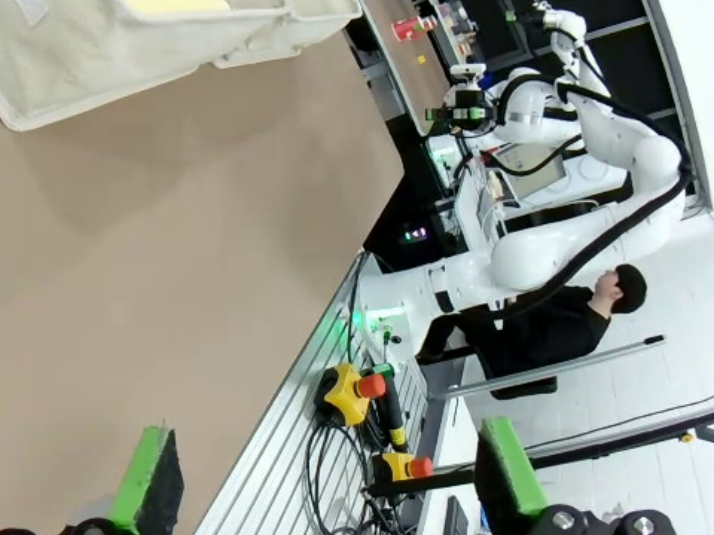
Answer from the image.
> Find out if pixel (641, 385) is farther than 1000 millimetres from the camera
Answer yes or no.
yes
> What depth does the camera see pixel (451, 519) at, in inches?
about 44.0 inches
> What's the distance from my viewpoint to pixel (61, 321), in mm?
about 325 millimetres
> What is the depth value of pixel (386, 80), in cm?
about 211.4 centimetres
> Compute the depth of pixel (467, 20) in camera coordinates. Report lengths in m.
about 4.056 metres
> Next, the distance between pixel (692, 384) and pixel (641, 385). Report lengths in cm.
about 34.3 centimetres
